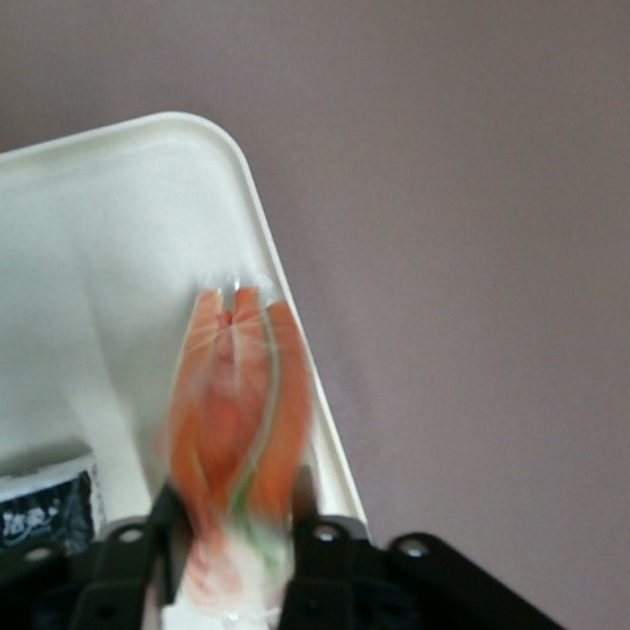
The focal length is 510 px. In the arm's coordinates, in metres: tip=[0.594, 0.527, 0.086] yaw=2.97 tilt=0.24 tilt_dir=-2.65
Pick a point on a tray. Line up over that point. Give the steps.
Tray: at (28, 278)
Going straight down, the gripper lands at: (245, 489)
Offset right in the picture ≈ -0.088 m
Offset up in the picture ≈ 0.073 m
Picture right, in the arm's axes = (cos(yaw), sin(yaw)) = (cos(2.97), sin(2.97)) = (-0.985, 0.171)
Picture up, in the arm's axes = (-sin(yaw), cos(yaw)) = (-0.171, -0.985)
Move = offset right × picture right + offset up × picture up = -0.088 × (-0.985, 0.171) + 0.073 × (-0.171, -0.985) = (0.074, -0.087) m
New position = tip + move = (0.594, 0.527) + (0.074, -0.087) = (0.668, 0.440) m
Distance to move = √(0.074² + (-0.087)²) = 0.114 m
Lined up to begin with (within 0.02 m)? 0.114 ≥ 0.02, so no
